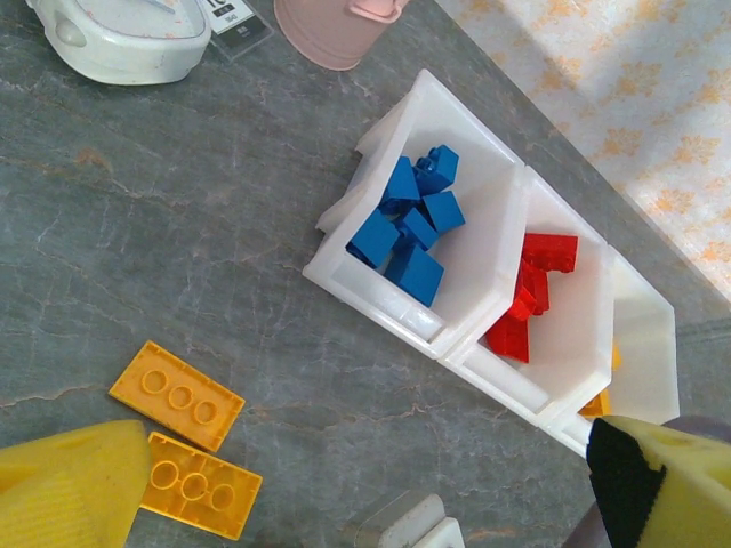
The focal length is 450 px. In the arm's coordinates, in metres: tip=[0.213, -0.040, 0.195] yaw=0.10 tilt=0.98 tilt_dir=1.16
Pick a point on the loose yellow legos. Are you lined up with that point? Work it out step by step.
Loose yellow legos: pixel (177, 395)
Spot straight below the gripper: (173, 444)
Offset right in the picture: about 0.002 m
Offset up in the picture: about 0.025 m
Picture right, in the arm's axes = (cos(yaw), sin(yaw)) = (cos(0.10), sin(0.10)) = (0.995, 0.100)
Picture up, in the arm's axes = (-sin(yaw), cos(yaw)) = (-0.100, 0.995)
Move = offset right * picture right + offset up * picture up = 0.002 * (0.995, 0.100) + 0.025 * (-0.100, 0.995) = (-0.001, 0.025) m
Goal = tip + move = (0.213, -0.040) + (-0.001, 0.025) = (0.212, -0.015) m
Length of the move = sqrt((-0.001)^2 + 0.025^2) = 0.025 m
Lined up (within 0.02 m)? 0.025 >= 0.02, so no
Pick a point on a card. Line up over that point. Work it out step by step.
Card: pixel (234, 17)
Spot straight below the gripper: (173, 444)
Offset right in the picture: about 0.008 m
Offset up in the picture: about 0.306 m
Picture right, in the arm's axes = (cos(yaw), sin(yaw)) = (cos(0.10), sin(0.10)) = (0.995, 0.100)
Picture up, in the arm's axes = (-sin(yaw), cos(yaw)) = (-0.100, 0.995)
Move = offset right * picture right + offset up * picture up = 0.008 * (0.995, 0.100) + 0.306 * (-0.100, 0.995) = (-0.023, 0.305) m
Goal = tip + move = (0.213, -0.040) + (-0.023, 0.305) = (0.190, 0.265) m
Length of the move = sqrt((-0.023)^2 + 0.305^2) = 0.306 m
Lined up to begin with (within 0.02 m)? 0.306 >= 0.02, so no
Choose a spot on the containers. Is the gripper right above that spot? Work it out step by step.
Containers: pixel (503, 246)
Spot straight below the gripper: (173, 444)
Offset right in the picture: about 0.202 m
Offset up in the picture: about 0.136 m
Picture right, in the arm's axes = (cos(yaw), sin(yaw)) = (cos(0.10), sin(0.10)) = (0.995, 0.100)
Picture up, in the arm's axes = (-sin(yaw), cos(yaw)) = (-0.100, 0.995)
Move = offset right * picture right + offset up * picture up = 0.202 * (0.995, 0.100) + 0.136 * (-0.100, 0.995) = (0.187, 0.156) m
Goal = tip + move = (0.213, -0.040) + (0.187, 0.156) = (0.400, 0.116) m
Length of the move = sqrt(0.187^2 + 0.156^2) = 0.244 m
Lined up (within 0.02 m)? 0.244 >= 0.02, so no
